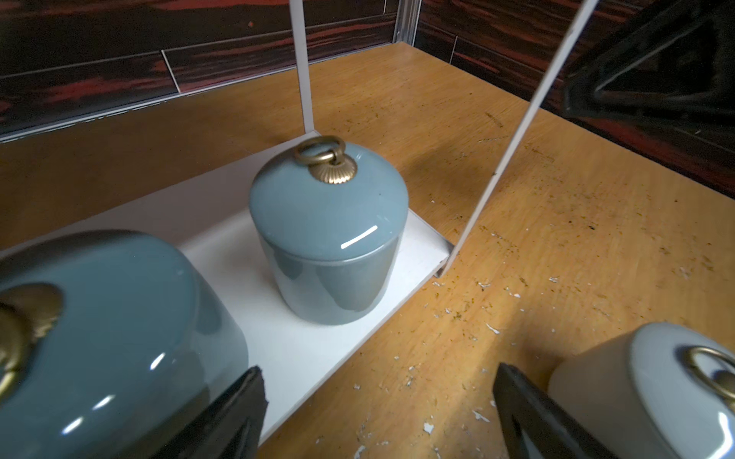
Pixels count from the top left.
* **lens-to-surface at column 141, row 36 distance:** 32.6 centimetres
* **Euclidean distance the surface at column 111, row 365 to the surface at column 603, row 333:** 31.1 centimetres
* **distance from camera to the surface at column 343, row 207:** 10.5 centimetres
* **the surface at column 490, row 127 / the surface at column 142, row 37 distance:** 49.3 centimetres
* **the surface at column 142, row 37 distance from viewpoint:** 32.7 centimetres
